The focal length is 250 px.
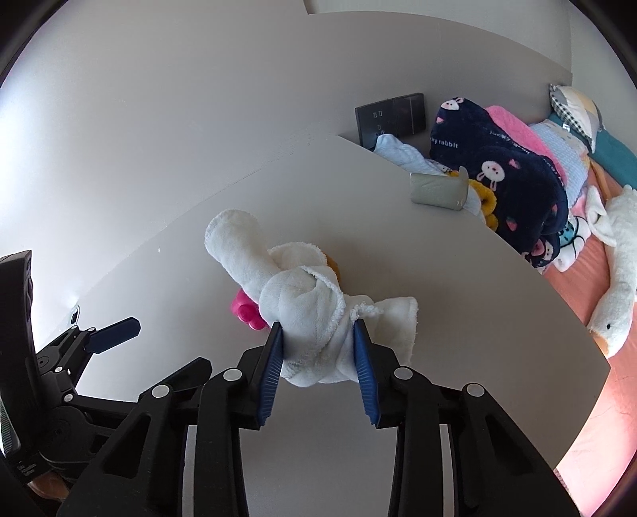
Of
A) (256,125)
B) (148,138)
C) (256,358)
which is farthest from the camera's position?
(256,125)

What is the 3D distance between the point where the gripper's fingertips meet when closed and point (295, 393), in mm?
63

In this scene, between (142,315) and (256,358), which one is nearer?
(256,358)

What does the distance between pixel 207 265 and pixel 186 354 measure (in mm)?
102

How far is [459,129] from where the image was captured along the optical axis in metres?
0.332

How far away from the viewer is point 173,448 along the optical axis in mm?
50

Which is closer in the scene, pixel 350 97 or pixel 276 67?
pixel 276 67

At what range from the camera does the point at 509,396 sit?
4.55 inches

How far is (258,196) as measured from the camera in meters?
0.305

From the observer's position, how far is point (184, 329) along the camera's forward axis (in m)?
0.209

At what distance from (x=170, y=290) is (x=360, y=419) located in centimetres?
23.5

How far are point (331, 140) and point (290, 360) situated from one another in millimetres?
352

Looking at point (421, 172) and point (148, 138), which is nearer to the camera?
point (148, 138)

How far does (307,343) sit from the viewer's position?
11.5 cm

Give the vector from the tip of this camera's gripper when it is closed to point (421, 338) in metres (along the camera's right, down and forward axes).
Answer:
(0.074, 0.015, 0.032)

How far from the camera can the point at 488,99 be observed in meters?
0.453

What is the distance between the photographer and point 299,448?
5.23 inches

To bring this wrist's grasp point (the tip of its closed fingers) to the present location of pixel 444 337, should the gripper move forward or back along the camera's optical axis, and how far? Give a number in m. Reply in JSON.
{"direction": "forward", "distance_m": 0.027}

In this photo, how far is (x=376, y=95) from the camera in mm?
343

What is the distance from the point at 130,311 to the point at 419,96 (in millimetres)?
605

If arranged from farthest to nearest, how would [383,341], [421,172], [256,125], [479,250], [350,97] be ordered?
[421,172], [350,97], [256,125], [479,250], [383,341]

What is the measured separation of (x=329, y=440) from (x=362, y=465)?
0.096 ft

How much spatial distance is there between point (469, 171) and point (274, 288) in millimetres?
391

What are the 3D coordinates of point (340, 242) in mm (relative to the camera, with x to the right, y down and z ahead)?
(21, -23, 230)

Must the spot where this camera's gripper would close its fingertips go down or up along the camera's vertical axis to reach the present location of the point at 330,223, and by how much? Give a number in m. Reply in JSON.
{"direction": "up", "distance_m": 0.081}

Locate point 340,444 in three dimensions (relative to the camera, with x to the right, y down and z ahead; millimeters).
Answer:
(15, 117, 130)

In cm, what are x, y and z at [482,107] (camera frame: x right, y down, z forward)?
(46.6, -45.6, 46.3)
